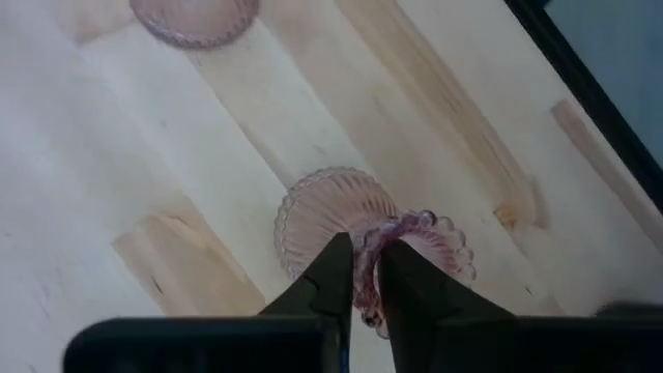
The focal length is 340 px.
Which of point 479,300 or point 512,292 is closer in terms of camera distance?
point 479,300

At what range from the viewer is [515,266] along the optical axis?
0.19m

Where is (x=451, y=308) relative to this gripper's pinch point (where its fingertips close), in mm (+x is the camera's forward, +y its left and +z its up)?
(-48, -11, -3)

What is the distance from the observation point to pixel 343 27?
0.19 m

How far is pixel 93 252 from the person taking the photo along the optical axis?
15.9cm

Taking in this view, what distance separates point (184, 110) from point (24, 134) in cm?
7.4

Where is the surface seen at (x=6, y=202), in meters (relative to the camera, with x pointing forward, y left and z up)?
(0.155, 0.152, -0.006)

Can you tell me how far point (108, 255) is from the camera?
0.16 m

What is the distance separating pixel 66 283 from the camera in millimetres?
156

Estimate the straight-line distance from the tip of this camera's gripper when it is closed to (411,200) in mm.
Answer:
84

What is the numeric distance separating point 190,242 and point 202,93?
7.6 cm

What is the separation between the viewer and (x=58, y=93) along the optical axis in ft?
0.53

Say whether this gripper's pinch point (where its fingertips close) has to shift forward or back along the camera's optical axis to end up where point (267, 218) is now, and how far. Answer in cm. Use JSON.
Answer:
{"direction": "forward", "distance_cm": 6.3}

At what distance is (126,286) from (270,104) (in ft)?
0.38

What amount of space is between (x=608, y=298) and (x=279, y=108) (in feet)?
0.74

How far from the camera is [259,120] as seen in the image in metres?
0.17

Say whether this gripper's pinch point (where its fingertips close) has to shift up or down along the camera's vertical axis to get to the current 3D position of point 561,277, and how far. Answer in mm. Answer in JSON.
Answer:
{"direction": "down", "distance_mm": 33}

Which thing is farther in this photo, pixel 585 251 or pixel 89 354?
pixel 585 251

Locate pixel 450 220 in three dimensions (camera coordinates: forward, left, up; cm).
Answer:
(18.5, -6.4, -1.7)

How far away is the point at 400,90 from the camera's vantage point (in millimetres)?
189

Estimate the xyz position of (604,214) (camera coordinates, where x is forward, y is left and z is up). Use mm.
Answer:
(205, -167, -16)

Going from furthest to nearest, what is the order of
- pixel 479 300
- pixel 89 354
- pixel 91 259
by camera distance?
pixel 91 259, pixel 479 300, pixel 89 354

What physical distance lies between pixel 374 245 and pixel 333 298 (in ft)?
0.13

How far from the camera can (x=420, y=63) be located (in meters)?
0.19

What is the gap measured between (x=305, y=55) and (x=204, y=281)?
12.9 centimetres

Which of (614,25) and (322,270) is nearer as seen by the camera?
(322,270)

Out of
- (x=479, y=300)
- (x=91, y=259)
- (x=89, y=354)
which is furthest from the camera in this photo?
(x=91, y=259)
